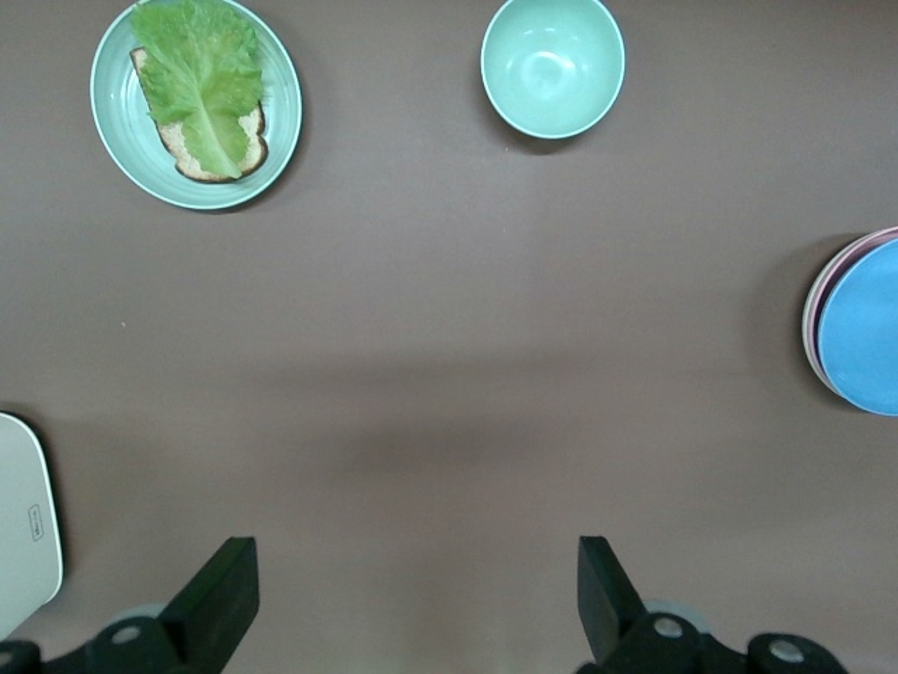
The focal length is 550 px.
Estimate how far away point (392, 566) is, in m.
0.643
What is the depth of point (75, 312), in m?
0.578
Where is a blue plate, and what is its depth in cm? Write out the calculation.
Pixel: (859, 319)
Opposite edges: (858, 261), (858, 406)
Size in pixels = 406 − 261 = 145 px
Actual size ≈ 16.1 cm
Distance from the camera = focal length × actual size ÷ size in pixels = 550 × 16.1 ÷ 145 = 61.1 cm
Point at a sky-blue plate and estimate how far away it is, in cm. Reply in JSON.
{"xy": [126, 127], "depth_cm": 53.7}
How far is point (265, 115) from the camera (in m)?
0.543
